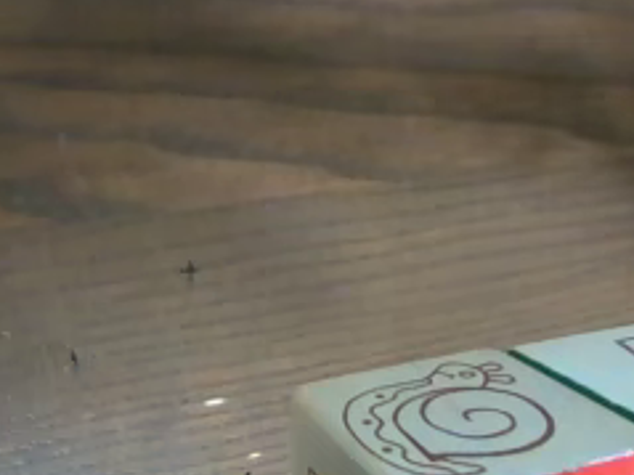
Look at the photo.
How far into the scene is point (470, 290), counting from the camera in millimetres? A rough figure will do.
260 millimetres.
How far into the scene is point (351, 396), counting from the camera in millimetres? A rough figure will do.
99 millimetres.
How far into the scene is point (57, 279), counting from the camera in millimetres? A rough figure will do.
216 millimetres.
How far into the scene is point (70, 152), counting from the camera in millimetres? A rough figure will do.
222 millimetres.
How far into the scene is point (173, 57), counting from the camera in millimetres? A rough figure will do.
236 millimetres.
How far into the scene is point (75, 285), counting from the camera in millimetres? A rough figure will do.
218 millimetres.
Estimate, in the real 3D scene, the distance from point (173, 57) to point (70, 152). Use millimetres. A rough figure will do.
Roughly 40 millimetres.
